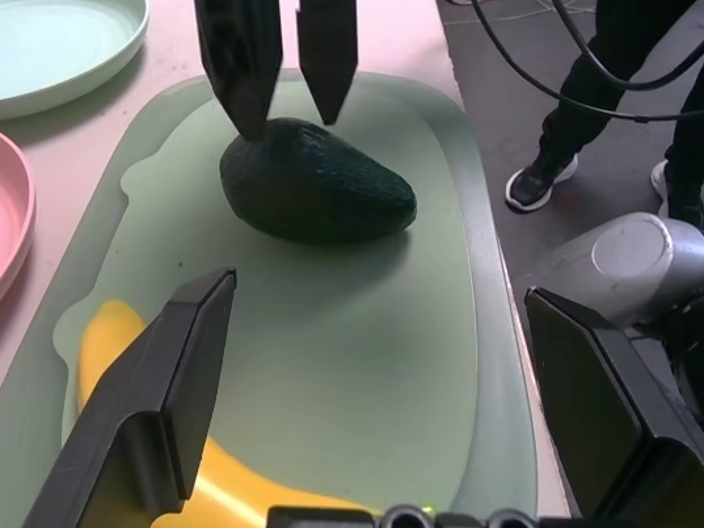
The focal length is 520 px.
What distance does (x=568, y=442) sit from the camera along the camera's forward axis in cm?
10.2

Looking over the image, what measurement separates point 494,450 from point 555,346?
7.8 centimetres

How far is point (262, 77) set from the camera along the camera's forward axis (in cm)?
17.5

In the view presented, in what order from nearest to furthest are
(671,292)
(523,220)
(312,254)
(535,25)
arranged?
(312,254), (671,292), (523,220), (535,25)

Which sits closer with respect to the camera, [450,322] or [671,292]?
[450,322]

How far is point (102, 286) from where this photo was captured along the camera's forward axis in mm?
219

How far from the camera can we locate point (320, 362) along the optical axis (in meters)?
0.20

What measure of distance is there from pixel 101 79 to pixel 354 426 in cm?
26.1

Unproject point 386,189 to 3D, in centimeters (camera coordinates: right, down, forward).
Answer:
(1.4, -3.0, 21.0)

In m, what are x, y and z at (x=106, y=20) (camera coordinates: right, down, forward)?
(-0.173, -0.172, 0.360)

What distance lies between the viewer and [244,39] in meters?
0.16

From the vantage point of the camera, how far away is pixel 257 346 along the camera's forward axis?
0.20 m

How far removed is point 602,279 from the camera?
1.316 feet

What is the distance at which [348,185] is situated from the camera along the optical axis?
0.20 metres

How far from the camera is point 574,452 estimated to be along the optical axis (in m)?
0.10

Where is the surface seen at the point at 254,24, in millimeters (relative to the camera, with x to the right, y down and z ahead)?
(-31, -76, 162)

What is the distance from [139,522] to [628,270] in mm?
401

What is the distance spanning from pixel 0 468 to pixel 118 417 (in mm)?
138

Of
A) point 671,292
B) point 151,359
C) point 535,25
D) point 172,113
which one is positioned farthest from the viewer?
point 535,25

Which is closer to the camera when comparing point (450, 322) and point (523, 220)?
point (450, 322)

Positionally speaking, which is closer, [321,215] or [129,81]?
[321,215]

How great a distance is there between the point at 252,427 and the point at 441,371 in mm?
71

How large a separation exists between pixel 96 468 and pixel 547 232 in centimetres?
131.6
